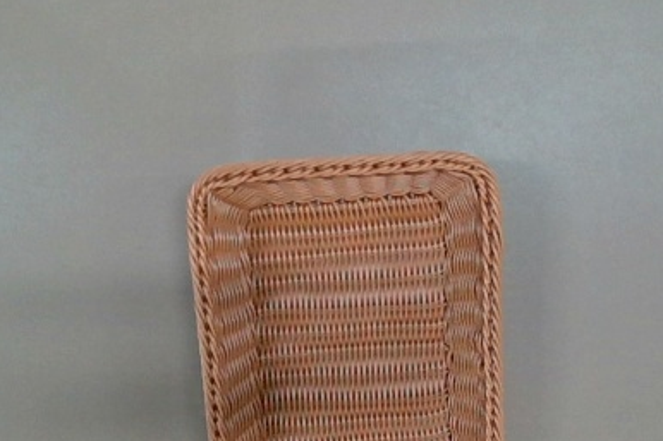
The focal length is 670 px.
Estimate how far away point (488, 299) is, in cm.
53.0
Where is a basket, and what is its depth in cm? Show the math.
Pixel: (346, 273)
Edge pixels: (203, 367), (498, 351)
Apparent size = √((498 − 203)² + (367 − 351)²) = 295 px
True size ≈ 24.0 cm
Depth = focal length × true size ÷ apparent size = 670 × 24.0 ÷ 295 = 54.5 cm
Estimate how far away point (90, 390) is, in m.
0.60
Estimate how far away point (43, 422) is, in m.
0.61
